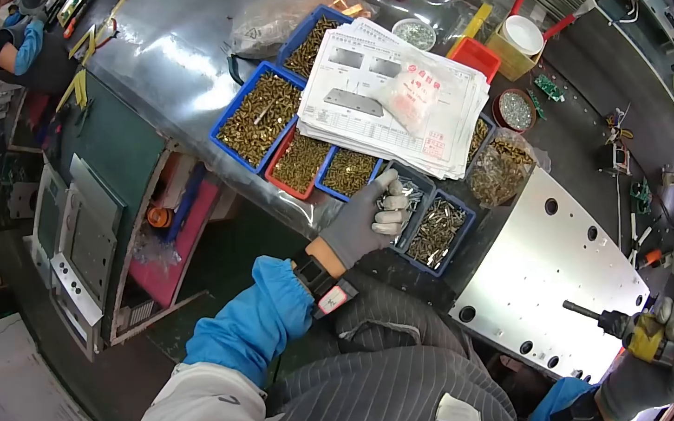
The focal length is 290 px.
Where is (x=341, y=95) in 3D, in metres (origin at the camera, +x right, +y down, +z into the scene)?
(0.006, -0.204, 0.480)

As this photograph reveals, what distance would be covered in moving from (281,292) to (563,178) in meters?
0.64

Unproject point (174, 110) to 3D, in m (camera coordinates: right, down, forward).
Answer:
(-0.417, -0.254, 0.606)

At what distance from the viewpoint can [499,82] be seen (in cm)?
51.4

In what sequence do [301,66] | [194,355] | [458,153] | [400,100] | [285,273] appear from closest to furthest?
[194,355], [285,273], [400,100], [458,153], [301,66]

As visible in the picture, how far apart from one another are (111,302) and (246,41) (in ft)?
2.68

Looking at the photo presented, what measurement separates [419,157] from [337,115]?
16.3 centimetres

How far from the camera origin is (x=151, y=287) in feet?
3.36

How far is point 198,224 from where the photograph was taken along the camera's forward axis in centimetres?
100.9

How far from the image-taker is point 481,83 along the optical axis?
1.488 ft

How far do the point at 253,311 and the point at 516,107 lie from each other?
633 millimetres

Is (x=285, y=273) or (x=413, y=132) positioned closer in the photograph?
(x=285, y=273)

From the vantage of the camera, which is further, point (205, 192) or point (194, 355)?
point (205, 192)

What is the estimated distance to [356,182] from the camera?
0.52 meters

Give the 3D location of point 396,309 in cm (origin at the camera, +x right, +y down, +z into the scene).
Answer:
(8.2, 13.9, 37.7)

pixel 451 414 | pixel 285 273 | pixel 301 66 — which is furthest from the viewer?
pixel 301 66

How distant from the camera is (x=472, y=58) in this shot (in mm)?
522

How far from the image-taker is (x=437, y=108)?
18.94 inches

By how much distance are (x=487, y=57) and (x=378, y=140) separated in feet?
1.08

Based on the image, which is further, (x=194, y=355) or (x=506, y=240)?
(x=506, y=240)

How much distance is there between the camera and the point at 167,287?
0.99 meters

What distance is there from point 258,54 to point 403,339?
628mm

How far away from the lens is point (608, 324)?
155mm
